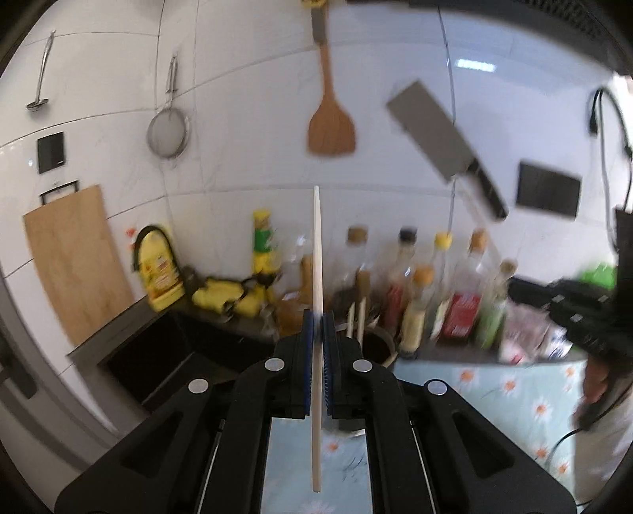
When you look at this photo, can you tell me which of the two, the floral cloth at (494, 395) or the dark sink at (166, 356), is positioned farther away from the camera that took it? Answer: The dark sink.
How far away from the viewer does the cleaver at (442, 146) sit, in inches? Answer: I'd estimate 13.8 inches.
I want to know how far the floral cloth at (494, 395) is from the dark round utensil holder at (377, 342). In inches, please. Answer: Estimated: 11.4 inches.
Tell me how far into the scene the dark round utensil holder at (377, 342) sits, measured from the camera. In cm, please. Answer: Somewhere near 31.1 centimetres.
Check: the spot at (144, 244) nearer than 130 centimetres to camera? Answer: yes
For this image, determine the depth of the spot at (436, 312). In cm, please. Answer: Somewhere near 41.4 centimetres.
